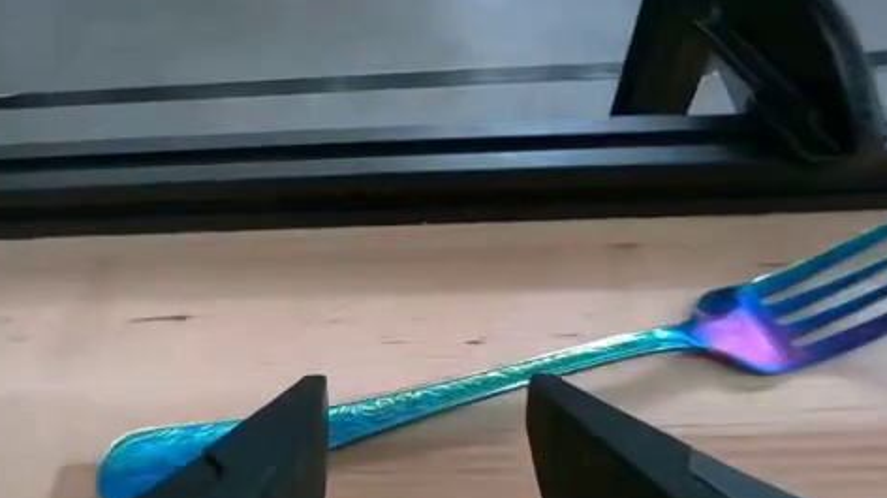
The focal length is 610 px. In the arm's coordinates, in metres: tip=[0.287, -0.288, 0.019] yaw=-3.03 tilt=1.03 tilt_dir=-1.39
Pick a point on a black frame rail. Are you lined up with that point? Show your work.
Black frame rail: at (327, 153)
Spot straight below the gripper: (442, 465)
Offset right in the picture ≈ -0.030 m
Offset up in the picture ≈ 0.104 m
Picture right, in the arm's axes = (cos(yaw), sin(yaw)) = (cos(-3.03), sin(-3.03)) = (-0.994, -0.111)
Picture up, in the arm's axes = (-sin(yaw), cos(yaw)) = (0.111, -0.994)
Move = offset right × picture right + offset up × picture up = -0.030 × (-0.994, -0.111) + 0.104 × (0.111, -0.994) = (0.041, -0.100) m
Target = tip + move = (0.287, -0.288) + (0.041, -0.100) = (0.328, -0.388) m
Distance to move = √(0.041² + (-0.100)²) = 0.108 m
Lined up (within 0.02 m)? 0.108 ≥ 0.02, so no
